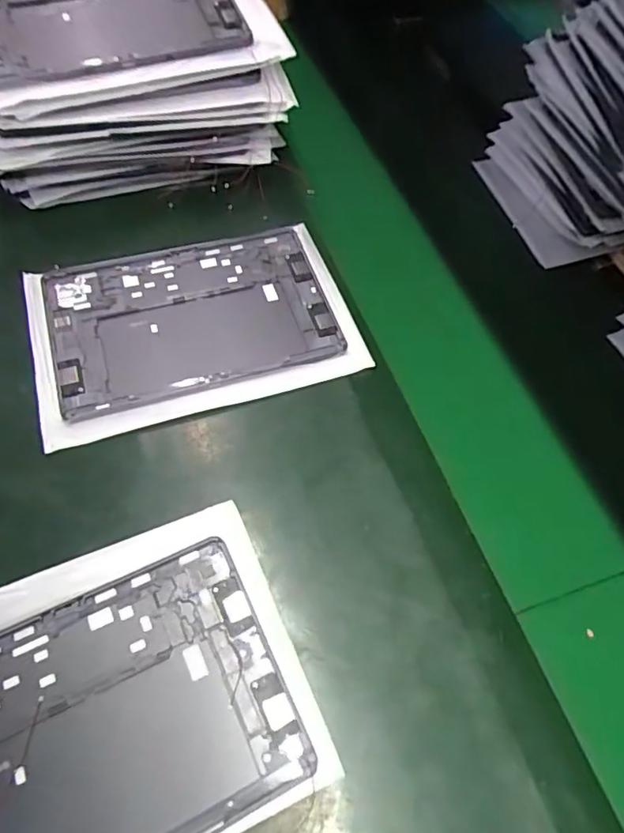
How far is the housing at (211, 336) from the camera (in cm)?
52.3
